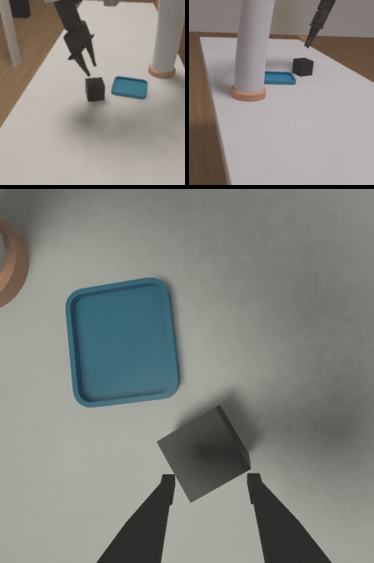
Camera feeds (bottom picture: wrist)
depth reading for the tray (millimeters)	272
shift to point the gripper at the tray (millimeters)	left: 77; up: 53
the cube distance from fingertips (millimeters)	41
